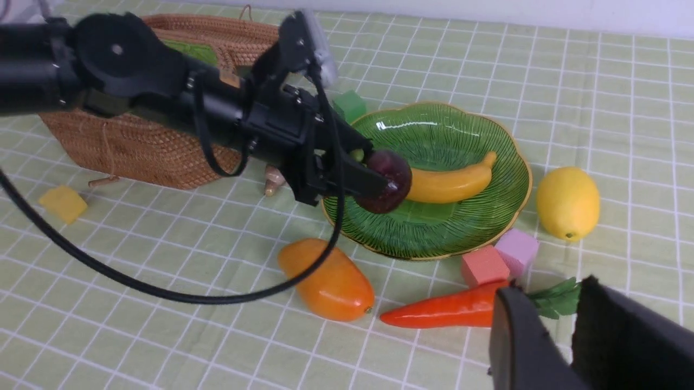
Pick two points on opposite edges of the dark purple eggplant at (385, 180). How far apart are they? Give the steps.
Physical span ~ 6.5 cm
Endpoints: (376, 213), (394, 152)
Span in the image = sqrt((394 - 376)**2 + (213 - 152)**2) = 64 px
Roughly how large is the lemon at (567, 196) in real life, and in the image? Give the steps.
Physical span ~ 8.0 cm
Endpoints: (567, 166), (567, 240)
Span in the image = 240 - 166 = 74 px
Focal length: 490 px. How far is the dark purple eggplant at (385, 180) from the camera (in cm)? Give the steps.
Distance from the camera = focal length * physical span / span in the image = 490 * 6.5 / 64 = 49.8 cm
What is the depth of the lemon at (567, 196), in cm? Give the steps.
Distance from the camera = focal length * physical span / span in the image = 490 * 8.0 / 74 = 53.0 cm
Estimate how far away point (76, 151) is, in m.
0.678
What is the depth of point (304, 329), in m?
0.517
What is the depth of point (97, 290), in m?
0.577
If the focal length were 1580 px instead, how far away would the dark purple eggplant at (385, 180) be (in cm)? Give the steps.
Distance from the camera = focal length * physical span / span in the image = 1580 * 6.5 / 64 = 160.5 cm
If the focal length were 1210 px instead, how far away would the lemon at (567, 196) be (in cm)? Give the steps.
Distance from the camera = focal length * physical span / span in the image = 1210 * 8.0 / 74 = 130.8 cm
